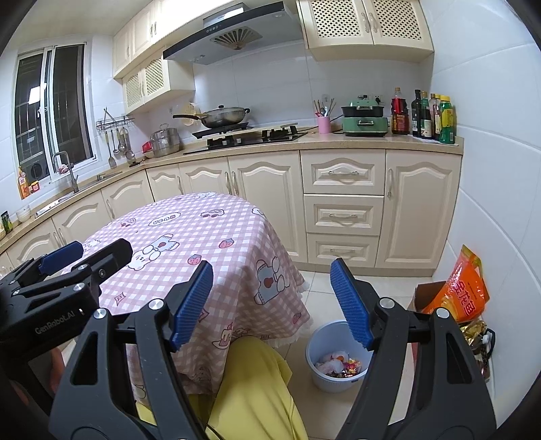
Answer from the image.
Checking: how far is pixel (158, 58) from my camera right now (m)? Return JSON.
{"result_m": 1.231}
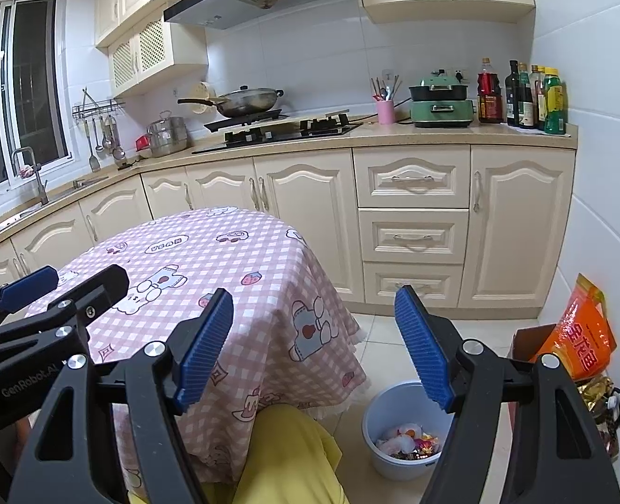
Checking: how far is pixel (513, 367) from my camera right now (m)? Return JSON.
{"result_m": 0.075}
